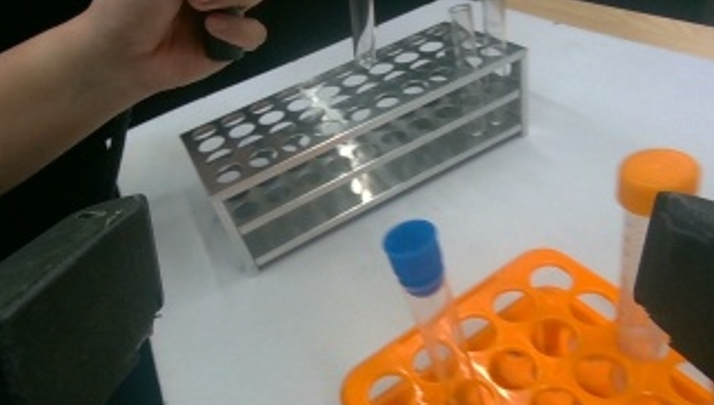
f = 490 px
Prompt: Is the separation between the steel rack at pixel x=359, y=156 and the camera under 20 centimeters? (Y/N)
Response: N.

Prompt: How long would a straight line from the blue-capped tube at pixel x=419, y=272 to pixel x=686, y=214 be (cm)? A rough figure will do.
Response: Roughly 7 centimeters.

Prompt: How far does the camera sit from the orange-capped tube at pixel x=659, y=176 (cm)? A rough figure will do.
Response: Roughly 13 centimeters.

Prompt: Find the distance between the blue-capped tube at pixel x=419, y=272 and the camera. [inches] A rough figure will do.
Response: Roughly 5 inches.

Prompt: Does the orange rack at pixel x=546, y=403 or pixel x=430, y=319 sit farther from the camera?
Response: The orange rack at pixel x=546, y=403.

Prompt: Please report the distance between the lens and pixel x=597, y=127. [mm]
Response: Roughly 376 millimeters.

